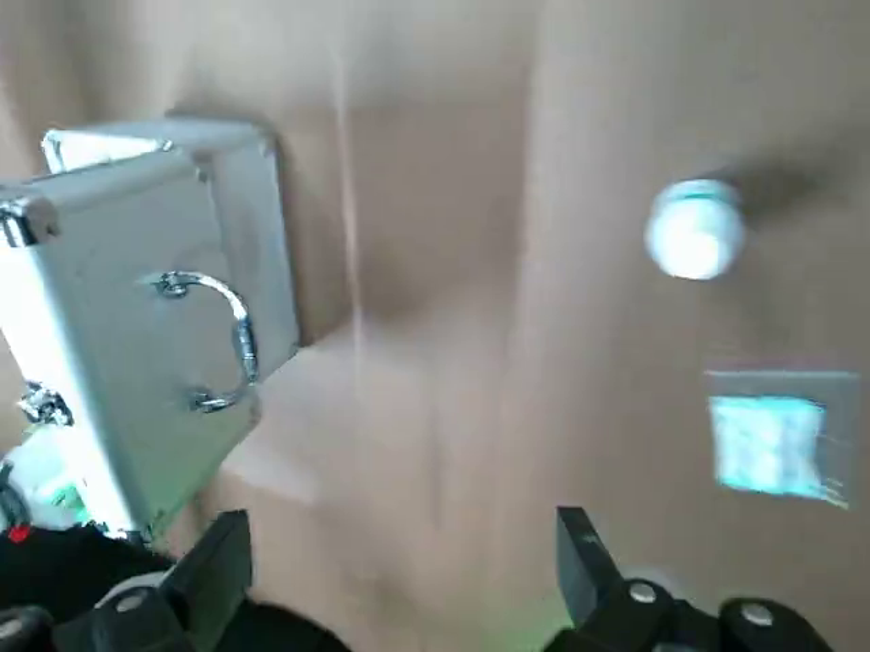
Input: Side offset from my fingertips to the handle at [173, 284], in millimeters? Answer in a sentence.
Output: The off-center distance of the handle at [173, 284] from the gripper centerline is 195 millimeters to the left.
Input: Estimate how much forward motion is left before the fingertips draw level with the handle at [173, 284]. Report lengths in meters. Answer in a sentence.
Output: The approach depth from the fingertips to the handle at [173, 284] is about 0.256 meters.
